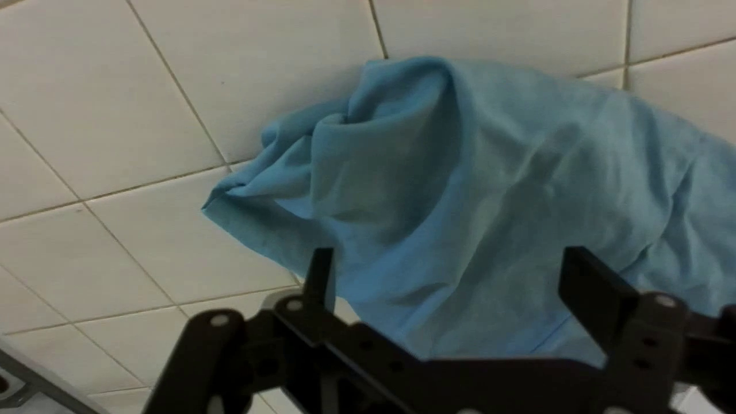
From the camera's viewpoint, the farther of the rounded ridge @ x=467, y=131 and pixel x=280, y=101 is pixel x=280, y=101.
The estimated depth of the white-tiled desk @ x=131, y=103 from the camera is 9.3 in.
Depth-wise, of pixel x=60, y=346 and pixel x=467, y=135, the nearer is pixel x=467, y=135.
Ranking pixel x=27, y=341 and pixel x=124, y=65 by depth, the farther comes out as pixel x=27, y=341.
